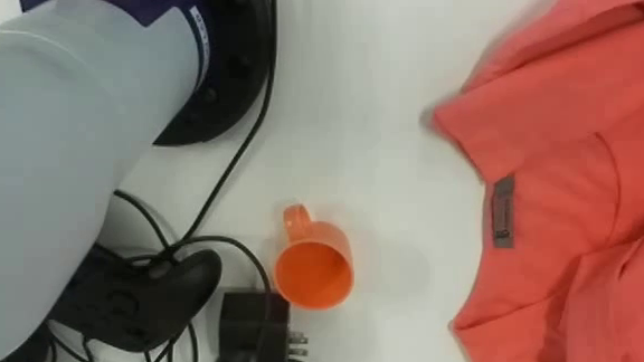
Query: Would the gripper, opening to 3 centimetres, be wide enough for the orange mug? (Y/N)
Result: N
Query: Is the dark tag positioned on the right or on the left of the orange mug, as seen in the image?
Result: right
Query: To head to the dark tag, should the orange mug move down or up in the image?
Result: up
